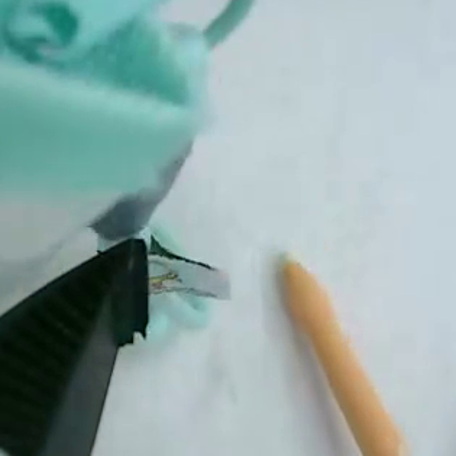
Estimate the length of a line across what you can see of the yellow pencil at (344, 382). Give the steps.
Physical size ≈ 1.2 cm
Edge pixels: (330, 390), (365, 372)
Apparent size = √((365 - 330)² + (390 - 372)²) = 39 px
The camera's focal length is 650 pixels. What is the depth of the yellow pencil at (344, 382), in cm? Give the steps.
Depth = focal length × physical size / apparent size = 650 × 1.2 / 39 = 20.0 cm
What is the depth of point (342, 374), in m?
0.196
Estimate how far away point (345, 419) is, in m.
0.198
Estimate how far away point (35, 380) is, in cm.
9.3
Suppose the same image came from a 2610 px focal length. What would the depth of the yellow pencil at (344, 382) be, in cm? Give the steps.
Depth = focal length × physical size / apparent size = 2610 × 1.2 / 39 = 80.3 cm
